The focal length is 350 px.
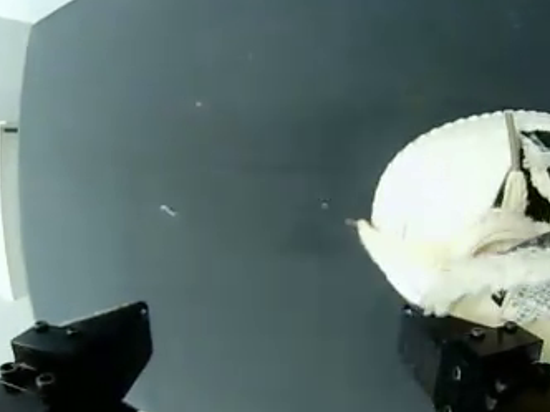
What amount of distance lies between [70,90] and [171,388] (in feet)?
0.925

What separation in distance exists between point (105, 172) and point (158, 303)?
11.3 cm

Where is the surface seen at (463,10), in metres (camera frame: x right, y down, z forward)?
(0.100, -0.102, 0.145)

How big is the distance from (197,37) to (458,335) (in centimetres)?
22.1

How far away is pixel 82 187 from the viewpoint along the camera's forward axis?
0.277 meters

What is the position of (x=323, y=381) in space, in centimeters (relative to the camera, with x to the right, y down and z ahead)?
(3.1, 11.2, 20.2)

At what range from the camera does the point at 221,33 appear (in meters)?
0.204

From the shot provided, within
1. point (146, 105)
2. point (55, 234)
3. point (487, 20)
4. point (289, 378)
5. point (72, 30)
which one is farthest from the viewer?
point (55, 234)

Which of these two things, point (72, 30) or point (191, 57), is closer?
point (191, 57)

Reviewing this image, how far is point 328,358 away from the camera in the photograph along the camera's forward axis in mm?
199

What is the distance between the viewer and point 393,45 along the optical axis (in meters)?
0.164

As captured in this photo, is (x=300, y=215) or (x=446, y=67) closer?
(x=446, y=67)

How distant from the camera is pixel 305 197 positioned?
19.4 centimetres

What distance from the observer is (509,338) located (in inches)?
2.69

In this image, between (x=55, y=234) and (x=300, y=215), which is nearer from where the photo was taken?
(x=300, y=215)

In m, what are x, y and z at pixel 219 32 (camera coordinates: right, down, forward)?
(-0.036, -0.112, 0.204)

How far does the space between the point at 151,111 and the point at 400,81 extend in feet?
0.550

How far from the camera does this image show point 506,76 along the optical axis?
0.141 m

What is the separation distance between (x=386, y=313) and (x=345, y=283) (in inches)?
1.15

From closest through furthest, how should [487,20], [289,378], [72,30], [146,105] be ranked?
[487,20]
[289,378]
[146,105]
[72,30]

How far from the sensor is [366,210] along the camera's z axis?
18.1cm

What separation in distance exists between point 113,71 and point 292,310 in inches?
8.85

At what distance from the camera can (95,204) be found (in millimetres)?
271
